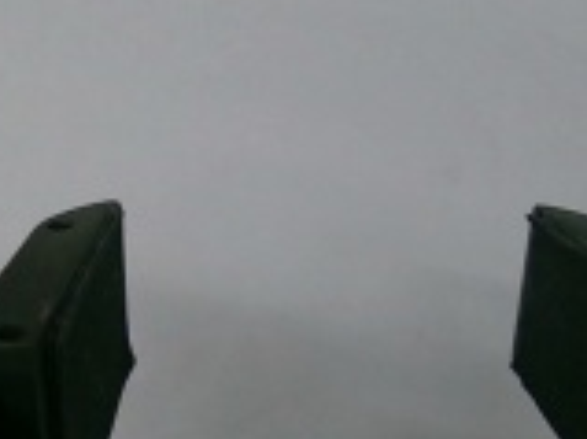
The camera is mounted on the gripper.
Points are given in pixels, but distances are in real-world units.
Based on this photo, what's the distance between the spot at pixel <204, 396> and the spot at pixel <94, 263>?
Around 5.0 centimeters.
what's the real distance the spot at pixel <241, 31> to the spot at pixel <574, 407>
Around 12.4 centimeters.
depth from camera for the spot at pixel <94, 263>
Around 8.4 centimeters.
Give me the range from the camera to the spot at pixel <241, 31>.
Around 18.4 centimeters.
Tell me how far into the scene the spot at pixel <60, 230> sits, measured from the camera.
Around 9.0 centimeters.
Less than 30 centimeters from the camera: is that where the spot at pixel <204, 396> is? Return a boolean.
True
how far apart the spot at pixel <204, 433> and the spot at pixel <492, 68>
Around 9.9 centimeters.
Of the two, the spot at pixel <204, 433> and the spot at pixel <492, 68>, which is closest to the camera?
The spot at pixel <204, 433>.
